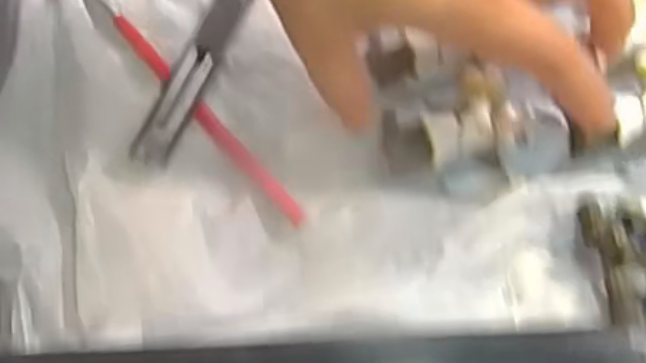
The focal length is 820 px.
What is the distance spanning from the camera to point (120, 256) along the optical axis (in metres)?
0.27

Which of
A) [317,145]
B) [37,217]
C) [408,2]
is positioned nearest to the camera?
[408,2]

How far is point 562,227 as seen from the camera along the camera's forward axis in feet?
0.97

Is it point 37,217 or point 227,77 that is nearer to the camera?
point 37,217

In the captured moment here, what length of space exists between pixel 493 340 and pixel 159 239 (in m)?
0.12

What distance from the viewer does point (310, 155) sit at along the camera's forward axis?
1.003ft

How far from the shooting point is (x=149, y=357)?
0.655ft

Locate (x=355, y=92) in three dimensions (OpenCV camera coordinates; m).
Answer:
(0.011, -0.031, 0.280)

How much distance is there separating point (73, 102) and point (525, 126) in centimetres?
16.2

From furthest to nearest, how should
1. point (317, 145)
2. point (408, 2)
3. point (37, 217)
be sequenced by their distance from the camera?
point (317, 145), point (37, 217), point (408, 2)

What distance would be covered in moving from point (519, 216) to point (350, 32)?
0.09m

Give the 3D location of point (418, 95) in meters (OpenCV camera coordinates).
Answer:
(0.037, -0.034, 0.322)

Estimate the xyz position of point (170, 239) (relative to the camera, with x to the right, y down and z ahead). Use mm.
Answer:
(-52, 20, 274)

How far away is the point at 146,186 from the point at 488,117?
122 mm

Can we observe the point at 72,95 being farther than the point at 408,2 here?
Yes

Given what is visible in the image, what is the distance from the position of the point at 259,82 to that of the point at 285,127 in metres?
0.02

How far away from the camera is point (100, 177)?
0.28 metres

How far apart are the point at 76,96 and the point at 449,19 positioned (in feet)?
0.46

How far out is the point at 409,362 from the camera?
0.662 feet

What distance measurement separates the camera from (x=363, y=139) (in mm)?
304

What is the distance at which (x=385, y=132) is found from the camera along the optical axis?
0.30 meters

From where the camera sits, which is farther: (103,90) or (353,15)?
(103,90)

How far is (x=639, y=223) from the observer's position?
0.28 metres
